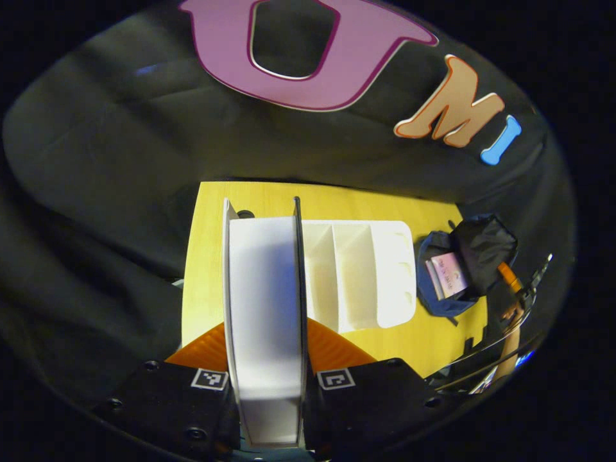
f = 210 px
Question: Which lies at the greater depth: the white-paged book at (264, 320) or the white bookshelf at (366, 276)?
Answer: white bookshelf

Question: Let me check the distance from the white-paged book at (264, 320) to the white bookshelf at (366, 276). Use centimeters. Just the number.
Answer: 32.9

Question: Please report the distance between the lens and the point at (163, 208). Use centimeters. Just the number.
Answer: 44.1

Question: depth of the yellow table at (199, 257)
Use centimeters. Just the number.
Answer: 41.9

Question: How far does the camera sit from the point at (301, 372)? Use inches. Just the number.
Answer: 3.4

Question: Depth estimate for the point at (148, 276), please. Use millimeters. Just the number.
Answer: 555

